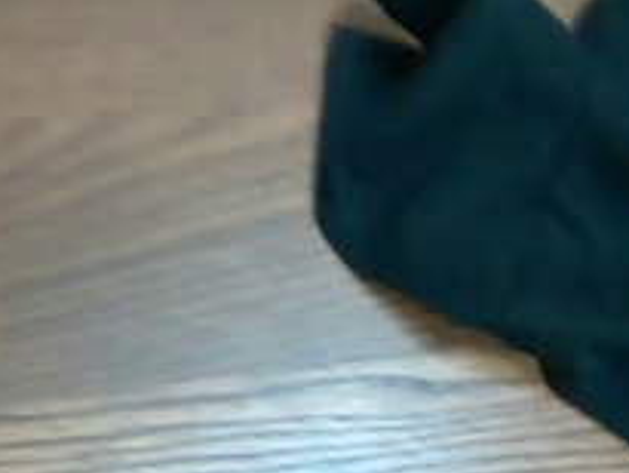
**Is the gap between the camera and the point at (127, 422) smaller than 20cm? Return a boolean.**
False

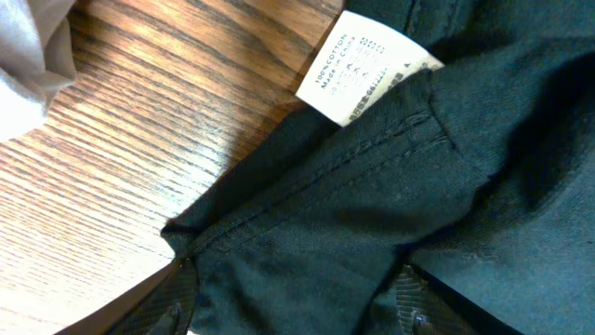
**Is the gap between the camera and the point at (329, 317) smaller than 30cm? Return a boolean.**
True

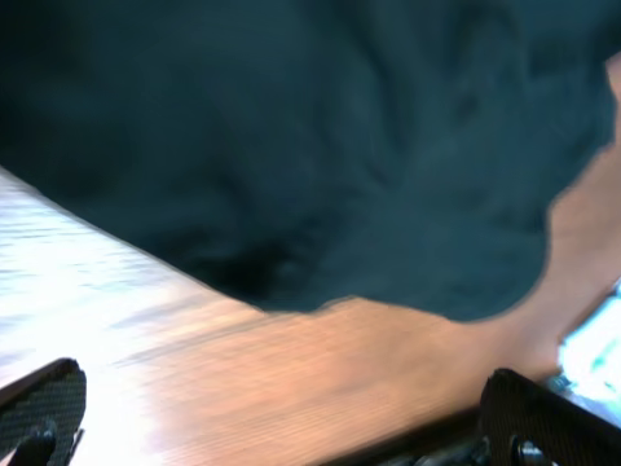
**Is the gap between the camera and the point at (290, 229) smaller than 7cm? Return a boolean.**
False

